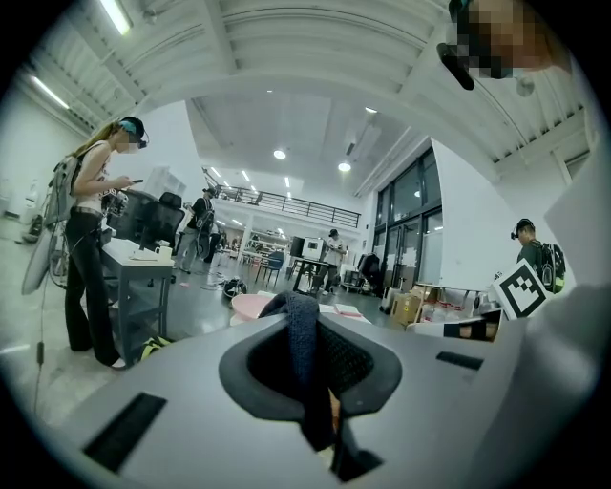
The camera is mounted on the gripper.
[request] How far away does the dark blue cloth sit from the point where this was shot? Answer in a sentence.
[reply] The dark blue cloth sits about 0.3 feet away.
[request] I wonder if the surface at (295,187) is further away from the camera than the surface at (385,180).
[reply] yes
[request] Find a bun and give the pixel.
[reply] I don't see a bun.
